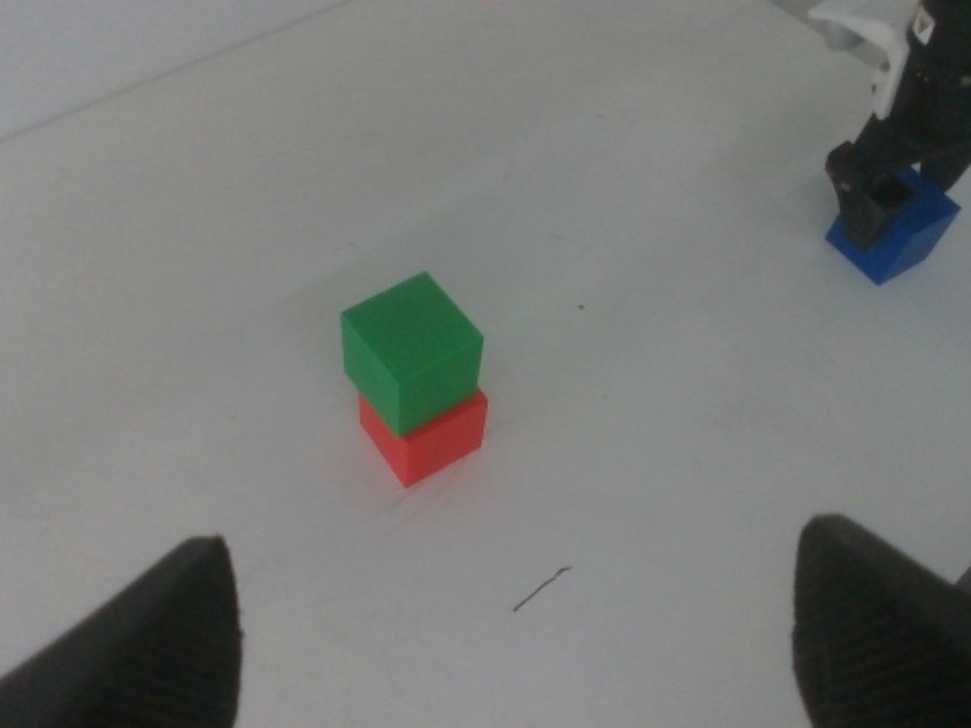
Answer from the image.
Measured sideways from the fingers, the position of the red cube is 2.9 cm to the left.
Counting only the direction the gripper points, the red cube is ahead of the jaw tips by 34.4 cm.
